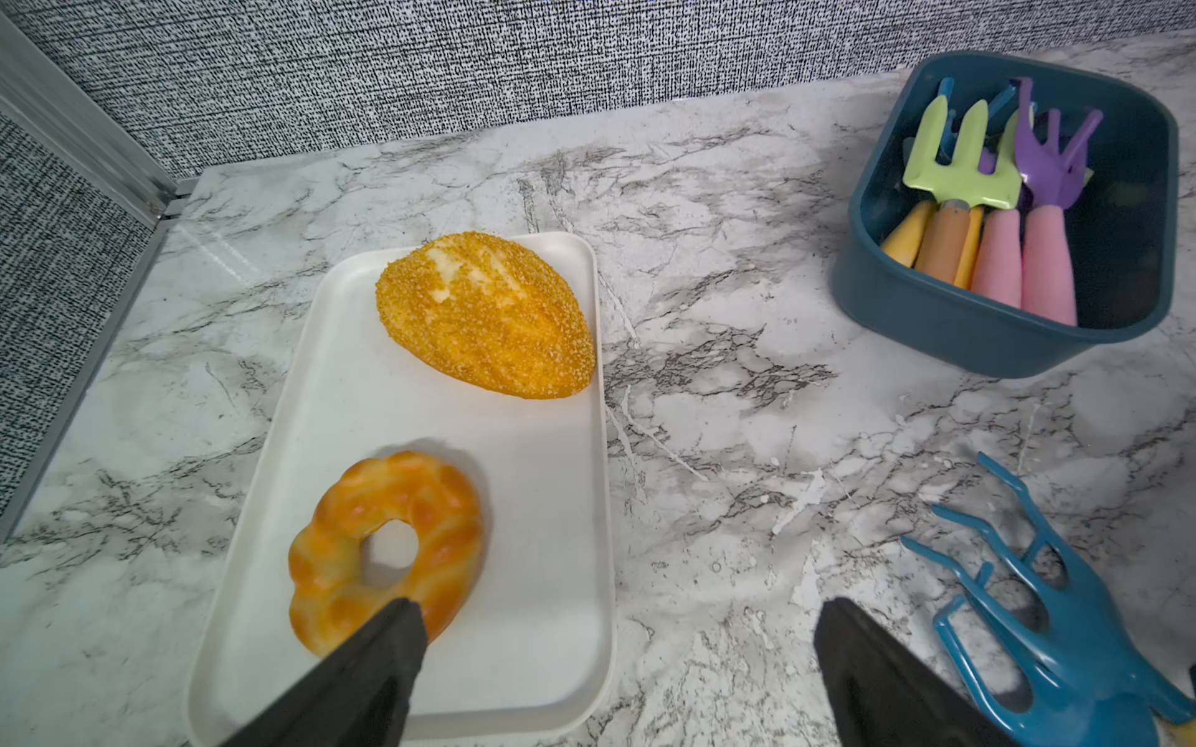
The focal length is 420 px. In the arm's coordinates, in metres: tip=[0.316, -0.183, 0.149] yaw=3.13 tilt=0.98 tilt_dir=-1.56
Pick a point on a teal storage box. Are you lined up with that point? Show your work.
Teal storage box: pixel (969, 330)
Where the gripper would land if lowered vertically: (620, 624)
Error right in the picture: about 0.199 m
Error up in the picture: about 0.135 m
Picture right, in the arm's axes = (cos(yaw), sin(yaw)) = (cos(3.13), sin(3.13)) = (-1.000, 0.012)
Picture up, in the arm's axes = (-sin(yaw), cos(yaw)) = (-0.012, -1.000)
Move = error right * picture right + error up * picture up = 0.199 * (-1.000, 0.012) + 0.135 * (-0.012, -1.000) = (-0.201, -0.133) m
Target = tip + move = (0.316, -0.183) + (-0.201, -0.133) = (0.115, -0.316) m
Distance to move = sqrt((-0.201)^2 + (-0.133)^2) = 0.241 m
Lined up (within 0.02 m)? 0.241 >= 0.02, so no
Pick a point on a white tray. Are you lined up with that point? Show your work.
White tray: pixel (517, 667)
Where the gripper would land if lowered vertically: (620, 624)
Error right in the picture: about -0.053 m
Error up in the picture: about -0.019 m
Picture right, in the arm's axes = (cos(yaw), sin(yaw)) = (cos(3.13), sin(3.13)) = (-1.000, 0.012)
Picture up, in the arm's axes = (-sin(yaw), cos(yaw)) = (-0.012, -1.000)
Move = error right * picture right + error up * picture up = -0.053 * (-1.000, 0.012) + (-0.019) * (-0.012, -1.000) = (0.053, 0.018) m
Target = tip + move = (0.316, -0.183) + (0.053, 0.018) = (0.369, -0.165) m
Distance to move = sqrt(0.053^2 + 0.018^2) = 0.056 m
Lined up (within 0.02 m)? 0.056 >= 0.02, so no
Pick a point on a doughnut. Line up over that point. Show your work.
Doughnut: pixel (413, 488)
Where the gripper would land if lowered vertically: (620, 624)
Error right in the picture: about -0.115 m
Error up in the picture: about 0.062 m
Picture right, in the arm's axes = (cos(yaw), sin(yaw)) = (cos(3.13), sin(3.13)) = (-1.000, 0.012)
Picture up, in the arm's axes = (-sin(yaw), cos(yaw)) = (-0.012, -1.000)
Move = error right * picture right + error up * picture up = -0.115 * (-1.000, 0.012) + 0.062 * (-0.012, -1.000) = (0.114, -0.063) m
Target = tip + move = (0.316, -0.183) + (0.114, -0.063) = (0.430, -0.246) m
Distance to move = sqrt(0.114^2 + (-0.063)^2) = 0.130 m
Lined up before moving (within 0.02 m)? 0.130 >= 0.02, so no
